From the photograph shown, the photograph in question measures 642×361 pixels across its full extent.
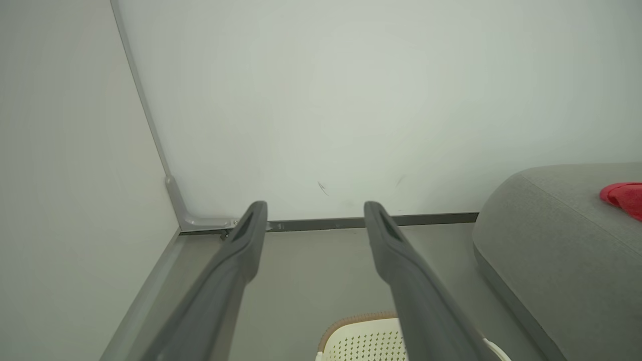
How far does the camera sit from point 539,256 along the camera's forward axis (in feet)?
1.569

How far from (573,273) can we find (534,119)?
55.7cm

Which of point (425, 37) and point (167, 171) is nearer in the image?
point (425, 37)

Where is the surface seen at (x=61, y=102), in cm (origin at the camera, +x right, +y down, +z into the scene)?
(-48.3, -13.4, 42.9)

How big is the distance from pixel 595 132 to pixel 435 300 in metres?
1.191

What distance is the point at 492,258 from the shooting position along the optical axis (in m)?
0.612

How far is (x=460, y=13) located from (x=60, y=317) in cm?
108.1

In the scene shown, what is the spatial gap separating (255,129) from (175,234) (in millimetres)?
436

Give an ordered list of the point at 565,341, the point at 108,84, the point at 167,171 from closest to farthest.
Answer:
the point at 565,341
the point at 108,84
the point at 167,171

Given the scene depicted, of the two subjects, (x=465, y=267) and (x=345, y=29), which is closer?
(x=345, y=29)

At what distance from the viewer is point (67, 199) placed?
0.433m

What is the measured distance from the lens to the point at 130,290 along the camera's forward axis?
1.884 feet

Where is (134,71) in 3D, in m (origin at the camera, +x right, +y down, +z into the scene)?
(-0.496, -0.272, 0.632)

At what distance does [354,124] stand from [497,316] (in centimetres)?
63.2

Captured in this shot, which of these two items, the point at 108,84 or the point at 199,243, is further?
the point at 199,243

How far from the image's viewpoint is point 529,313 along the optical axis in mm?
503

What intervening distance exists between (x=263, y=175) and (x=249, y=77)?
0.304 metres

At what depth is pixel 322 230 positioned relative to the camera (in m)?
0.909

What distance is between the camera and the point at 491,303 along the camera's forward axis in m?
0.634

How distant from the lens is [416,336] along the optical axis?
0.198 feet

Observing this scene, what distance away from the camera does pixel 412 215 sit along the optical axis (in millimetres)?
923

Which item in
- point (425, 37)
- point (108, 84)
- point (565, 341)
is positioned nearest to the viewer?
point (565, 341)

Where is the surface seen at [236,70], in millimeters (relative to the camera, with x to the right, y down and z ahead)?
(-231, -281, 665)
